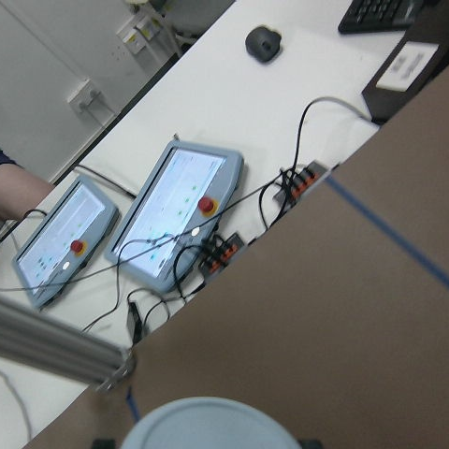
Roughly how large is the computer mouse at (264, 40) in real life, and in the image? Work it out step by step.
True size ≈ 6.7 cm
Edges: (255, 58), (270, 29)
Size in the image = sqrt((270 - 255)^2 + (58 - 29)^2) = 33 px
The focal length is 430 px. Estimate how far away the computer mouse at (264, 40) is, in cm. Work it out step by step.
Depth = focal length * true size / size in the image = 430 * 6.7 / 33 = 87.3 cm
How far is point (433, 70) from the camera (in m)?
0.61
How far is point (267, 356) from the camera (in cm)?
52.0
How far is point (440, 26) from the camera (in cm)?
63.1
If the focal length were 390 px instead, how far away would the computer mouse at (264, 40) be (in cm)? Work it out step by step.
Depth = focal length * true size / size in the image = 390 * 6.7 / 33 = 79.2 cm
